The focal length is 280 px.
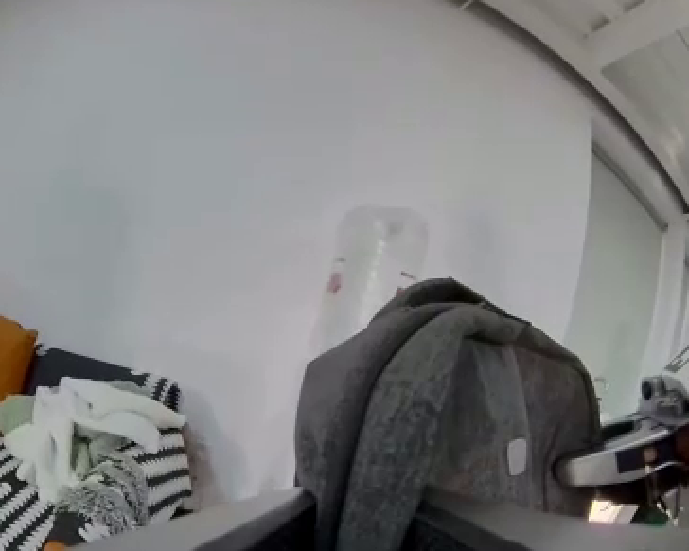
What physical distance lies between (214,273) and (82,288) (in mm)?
479

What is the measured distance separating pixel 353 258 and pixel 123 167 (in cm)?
85.3

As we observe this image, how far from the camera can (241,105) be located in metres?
0.959

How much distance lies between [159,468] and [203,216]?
766 mm

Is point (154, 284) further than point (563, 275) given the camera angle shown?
No

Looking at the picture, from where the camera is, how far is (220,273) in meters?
0.889

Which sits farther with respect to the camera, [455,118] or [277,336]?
[455,118]

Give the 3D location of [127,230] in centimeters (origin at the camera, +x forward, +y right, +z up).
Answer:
(82.8, -71.1, 18.3)

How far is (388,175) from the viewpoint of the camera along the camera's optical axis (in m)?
1.056

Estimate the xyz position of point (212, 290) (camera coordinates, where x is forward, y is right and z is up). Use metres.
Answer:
(0.877, -0.425, -0.037)

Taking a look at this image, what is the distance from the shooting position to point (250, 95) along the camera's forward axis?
3.182ft

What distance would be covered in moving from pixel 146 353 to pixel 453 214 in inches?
47.97

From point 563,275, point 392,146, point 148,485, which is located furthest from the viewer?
point 563,275

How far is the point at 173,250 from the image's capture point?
2.820 feet

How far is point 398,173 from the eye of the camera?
1.066 metres

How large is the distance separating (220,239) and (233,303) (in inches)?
8.47

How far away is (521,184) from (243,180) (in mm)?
1169

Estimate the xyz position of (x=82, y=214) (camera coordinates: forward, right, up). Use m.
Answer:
(0.789, -0.887, 0.258)

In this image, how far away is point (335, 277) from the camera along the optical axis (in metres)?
0.760

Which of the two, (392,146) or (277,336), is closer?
(277,336)

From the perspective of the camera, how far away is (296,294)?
937 mm

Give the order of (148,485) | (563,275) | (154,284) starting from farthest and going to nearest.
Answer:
(563,275)
(154,284)
(148,485)

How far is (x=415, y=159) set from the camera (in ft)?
3.569
